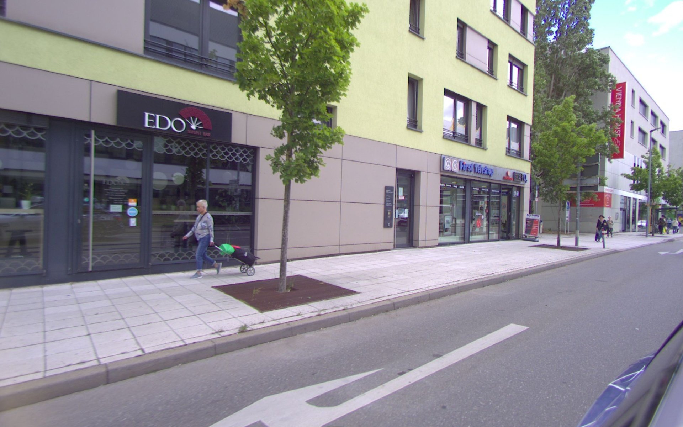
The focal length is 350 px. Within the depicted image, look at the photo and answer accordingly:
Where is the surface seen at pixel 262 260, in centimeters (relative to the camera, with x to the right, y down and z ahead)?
(-188, 124, 893)

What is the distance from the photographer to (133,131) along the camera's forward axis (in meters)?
7.20

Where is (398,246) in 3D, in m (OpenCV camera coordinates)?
(2.20, 1.29, 12.64)

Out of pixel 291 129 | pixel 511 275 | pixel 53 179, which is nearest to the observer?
pixel 291 129

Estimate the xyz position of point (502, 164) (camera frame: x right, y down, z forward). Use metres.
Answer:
(8.00, -2.07, 17.04)

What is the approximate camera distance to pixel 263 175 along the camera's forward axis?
8875 millimetres

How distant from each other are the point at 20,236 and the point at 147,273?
3.06m

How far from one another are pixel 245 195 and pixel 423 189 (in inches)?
268

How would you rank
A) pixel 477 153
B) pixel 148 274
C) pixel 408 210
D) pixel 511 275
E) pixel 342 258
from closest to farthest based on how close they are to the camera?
pixel 148 274 < pixel 511 275 < pixel 342 258 < pixel 408 210 < pixel 477 153

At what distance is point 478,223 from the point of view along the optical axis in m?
16.1

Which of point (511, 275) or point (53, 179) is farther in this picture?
point (511, 275)

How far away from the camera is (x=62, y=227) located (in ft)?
21.4

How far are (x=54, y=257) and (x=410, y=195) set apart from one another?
10.6 meters

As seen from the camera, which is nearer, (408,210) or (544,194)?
(408,210)

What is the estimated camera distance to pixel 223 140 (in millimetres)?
8197

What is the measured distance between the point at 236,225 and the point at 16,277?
4668 mm

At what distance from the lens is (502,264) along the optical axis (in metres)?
10.0

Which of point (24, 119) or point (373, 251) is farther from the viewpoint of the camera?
point (373, 251)

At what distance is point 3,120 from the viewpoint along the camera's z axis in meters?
5.88

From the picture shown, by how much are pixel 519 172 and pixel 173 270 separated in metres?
16.9

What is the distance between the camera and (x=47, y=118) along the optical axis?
6245 millimetres

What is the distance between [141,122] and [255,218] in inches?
129

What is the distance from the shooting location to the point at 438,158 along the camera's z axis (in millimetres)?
13665
